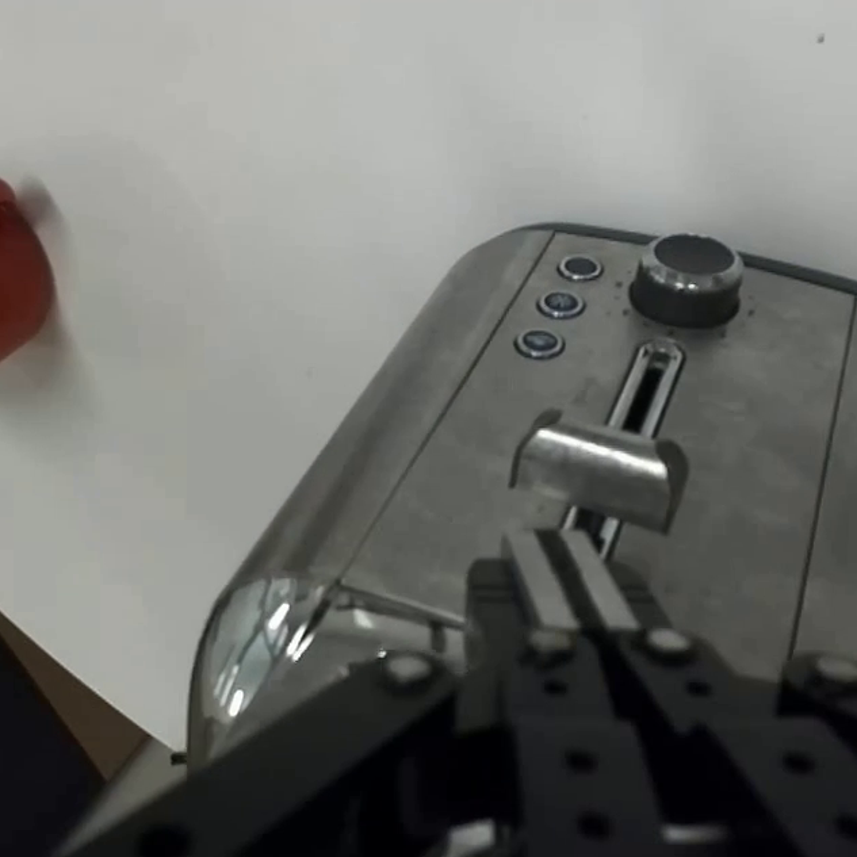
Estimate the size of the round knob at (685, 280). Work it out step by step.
Actual size ≈ 2.6 cm
Opposite edges: (635, 273), (739, 288)
Size in pixels = √((739 − 635)² + (288 − 273)²) = 105 px
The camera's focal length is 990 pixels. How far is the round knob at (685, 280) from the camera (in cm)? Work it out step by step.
Distance from the camera = focal length × actual size / size in pixels = 990 × 2.6 / 105 = 24.5 cm
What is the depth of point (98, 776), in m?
1.057
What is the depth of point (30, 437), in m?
0.504
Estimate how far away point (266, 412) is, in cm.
41.8
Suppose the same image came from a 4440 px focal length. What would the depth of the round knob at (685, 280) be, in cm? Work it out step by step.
Distance from the camera = focal length × actual size / size in pixels = 4440 × 2.6 / 105 = 109.9 cm
